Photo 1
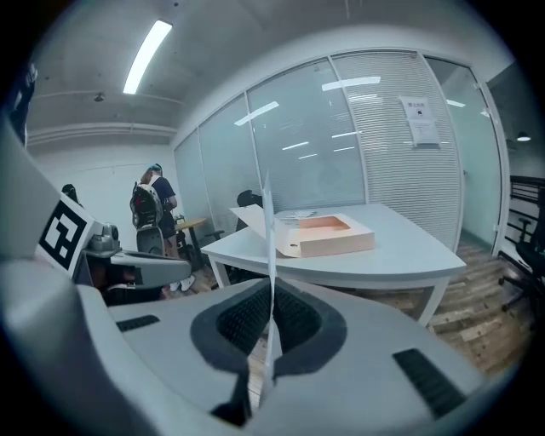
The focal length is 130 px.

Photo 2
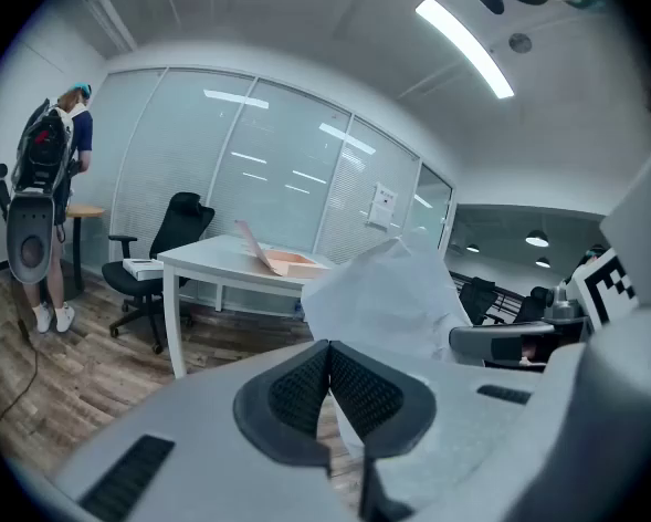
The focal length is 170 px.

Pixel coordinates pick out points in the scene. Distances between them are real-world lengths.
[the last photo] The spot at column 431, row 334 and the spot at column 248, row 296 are 5.6 feet apart.
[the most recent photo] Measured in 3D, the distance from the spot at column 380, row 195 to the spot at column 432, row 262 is 6.3 feet.
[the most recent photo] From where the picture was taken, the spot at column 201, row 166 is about 3.9 feet away.
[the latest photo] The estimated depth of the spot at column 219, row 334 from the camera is 3.8 feet.
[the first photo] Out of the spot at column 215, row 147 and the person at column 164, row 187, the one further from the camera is the spot at column 215, row 147.
